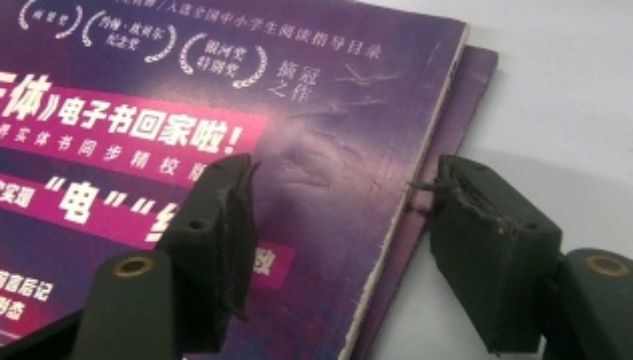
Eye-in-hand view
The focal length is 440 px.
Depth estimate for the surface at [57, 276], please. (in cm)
11.5 cm or so.
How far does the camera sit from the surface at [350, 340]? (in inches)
4.0 in.
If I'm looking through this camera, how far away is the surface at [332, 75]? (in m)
Somewhere near 0.120 m.
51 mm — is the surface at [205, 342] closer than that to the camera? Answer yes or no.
No.
